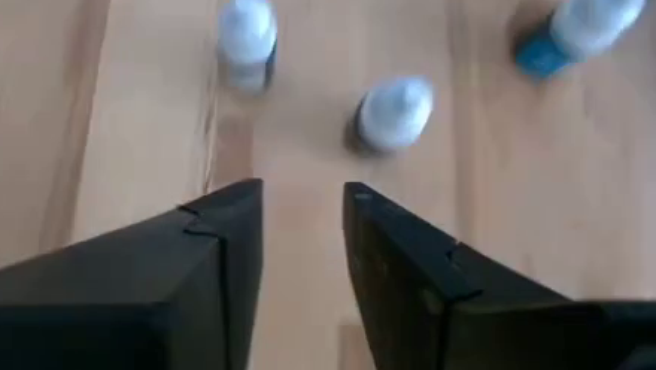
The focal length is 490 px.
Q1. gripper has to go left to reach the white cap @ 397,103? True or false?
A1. false

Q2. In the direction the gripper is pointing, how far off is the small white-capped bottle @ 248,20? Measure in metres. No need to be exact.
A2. 0.03 m

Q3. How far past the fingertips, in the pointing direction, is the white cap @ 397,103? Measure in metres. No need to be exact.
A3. 0.02 m

